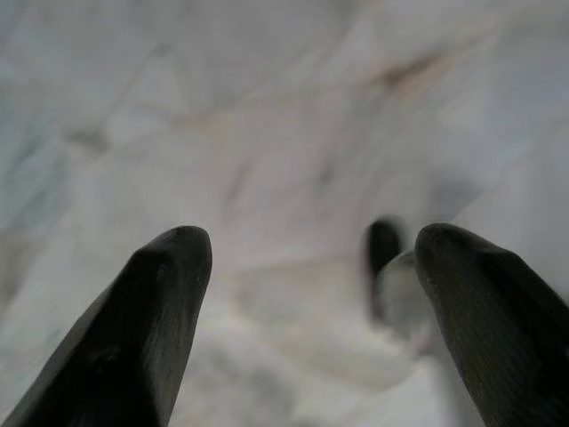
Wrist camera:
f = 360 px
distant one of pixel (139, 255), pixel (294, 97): pixel (294, 97)
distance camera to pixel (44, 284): 78.9 cm
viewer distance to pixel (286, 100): 72.9 cm
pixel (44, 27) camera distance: 78.4 cm
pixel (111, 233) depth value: 76.6 cm
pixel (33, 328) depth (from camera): 79.5 cm
